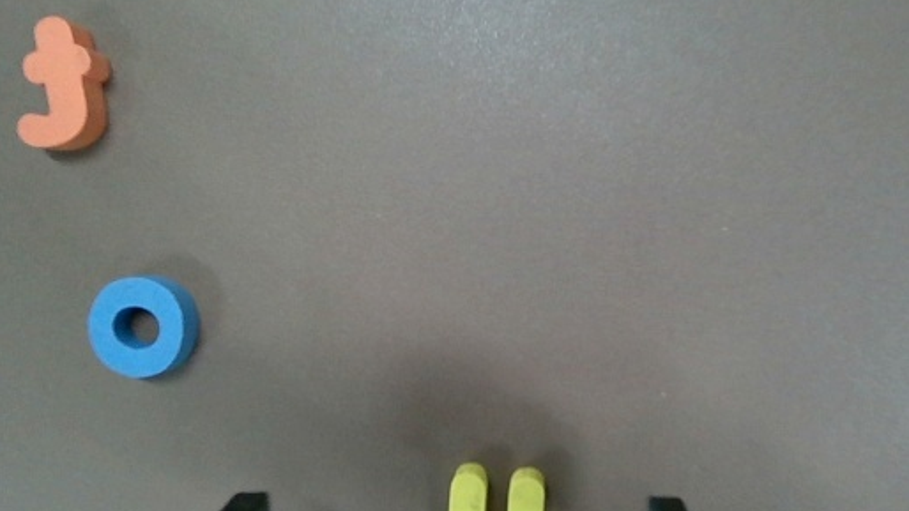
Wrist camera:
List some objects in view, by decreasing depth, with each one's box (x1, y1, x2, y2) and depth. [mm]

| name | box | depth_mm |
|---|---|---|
| blue ring | [88, 276, 200, 378] | 167 |
| orange letter | [18, 16, 111, 150] | 163 |

